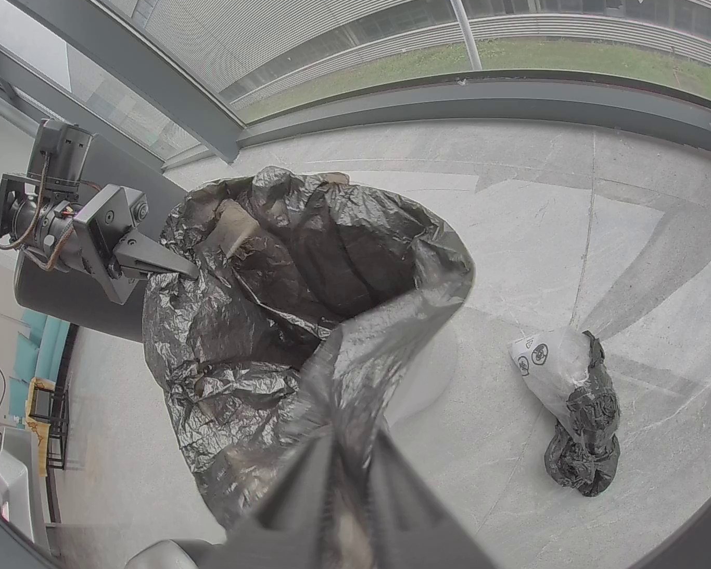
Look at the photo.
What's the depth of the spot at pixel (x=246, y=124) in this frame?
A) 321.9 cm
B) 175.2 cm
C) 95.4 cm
C)
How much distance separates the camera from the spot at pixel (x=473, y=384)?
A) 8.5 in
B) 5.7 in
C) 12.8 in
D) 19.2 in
C)
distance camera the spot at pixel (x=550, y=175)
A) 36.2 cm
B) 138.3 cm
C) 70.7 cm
A)
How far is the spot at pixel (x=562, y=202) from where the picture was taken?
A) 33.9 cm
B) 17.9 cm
A)
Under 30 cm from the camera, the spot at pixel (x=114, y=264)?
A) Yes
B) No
A)
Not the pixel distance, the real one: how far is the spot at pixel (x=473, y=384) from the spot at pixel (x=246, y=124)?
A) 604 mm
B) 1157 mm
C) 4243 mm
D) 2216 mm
B)
